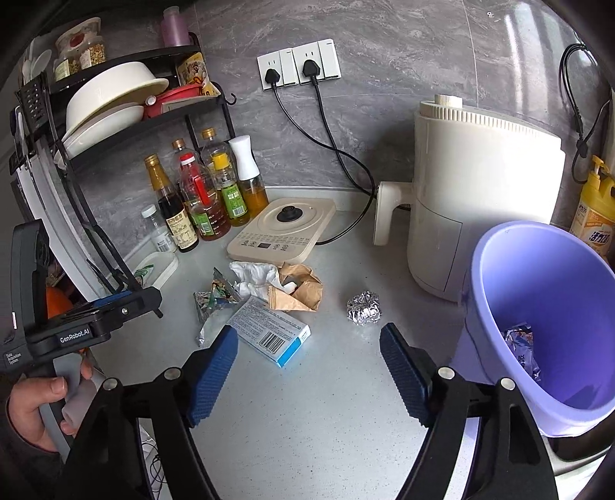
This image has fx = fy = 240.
Input: which one is more distant the surface at (205, 430) or the surface at (166, 389)
Output: the surface at (205, 430)
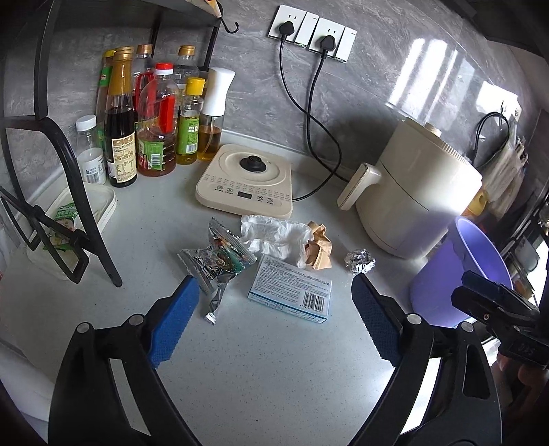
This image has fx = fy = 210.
Input: which one is more distant the surface at (400, 326) or the surface at (301, 260)
Output: the surface at (301, 260)
